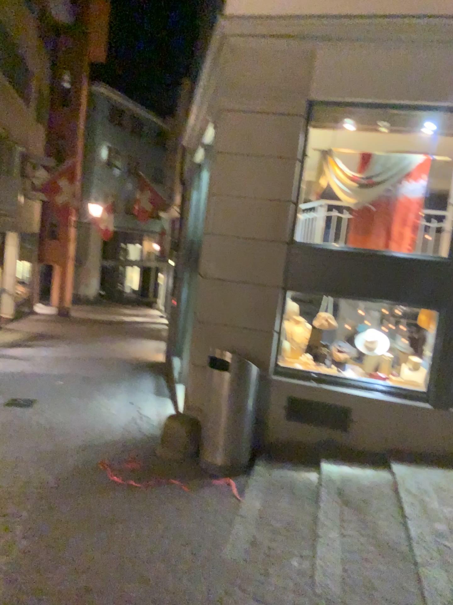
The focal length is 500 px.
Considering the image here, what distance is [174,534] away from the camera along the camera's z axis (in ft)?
11.5

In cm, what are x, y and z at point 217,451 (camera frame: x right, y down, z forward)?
(-8, 147, 474)

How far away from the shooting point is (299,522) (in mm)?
3711

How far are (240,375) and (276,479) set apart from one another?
99 centimetres

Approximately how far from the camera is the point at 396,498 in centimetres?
411

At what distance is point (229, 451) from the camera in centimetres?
473

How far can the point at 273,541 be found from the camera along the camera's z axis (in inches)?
134

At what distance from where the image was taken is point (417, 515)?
3.77 m

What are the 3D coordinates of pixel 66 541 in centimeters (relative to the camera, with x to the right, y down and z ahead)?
(-107, 164, 335)

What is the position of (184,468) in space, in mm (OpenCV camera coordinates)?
(-392, 1620, 4719)

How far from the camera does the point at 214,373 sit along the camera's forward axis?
4867mm

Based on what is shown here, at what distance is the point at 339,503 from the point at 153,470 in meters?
1.70

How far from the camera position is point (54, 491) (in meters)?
4.12

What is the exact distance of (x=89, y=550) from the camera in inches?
127
